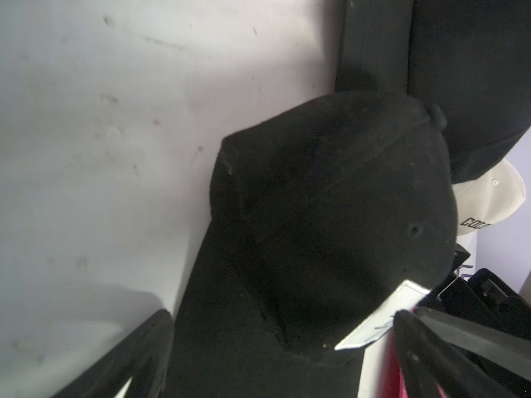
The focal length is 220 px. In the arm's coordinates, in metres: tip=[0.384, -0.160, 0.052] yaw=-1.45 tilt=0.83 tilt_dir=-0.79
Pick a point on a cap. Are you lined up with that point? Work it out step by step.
Cap: pixel (490, 196)
Where the gripper would land if lowered vertically: (248, 298)
Offset right in the picture ≈ 0.324 m
Offset up in the picture ≈ 0.049 m
Picture right, in the arm's axes = (cos(yaw), sin(yaw)) = (cos(-1.45), sin(-1.45)) = (0.121, -0.993)
Picture up, in the arm's axes = (-sin(yaw), cos(yaw)) = (0.993, 0.121)
Move = offset right × picture right + offset up × picture up = 0.324 × (0.121, -0.993) + 0.049 × (0.993, 0.121) = (0.088, -0.316) m
Target = tip + move = (0.384, -0.160) + (0.088, -0.316) = (0.472, -0.476) m
Distance to move = √(0.088² + (-0.316)²) = 0.328 m
Lined up (within 0.02 m)? 0.328 ≥ 0.02, so no
